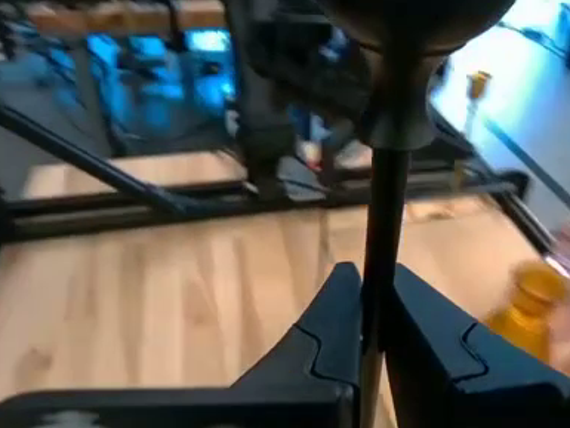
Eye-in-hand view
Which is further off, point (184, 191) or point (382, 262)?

point (184, 191)

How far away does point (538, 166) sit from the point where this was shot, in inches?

95.4

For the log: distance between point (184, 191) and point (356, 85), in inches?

15.5

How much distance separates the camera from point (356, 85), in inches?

16.7

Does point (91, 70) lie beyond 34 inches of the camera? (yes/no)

yes

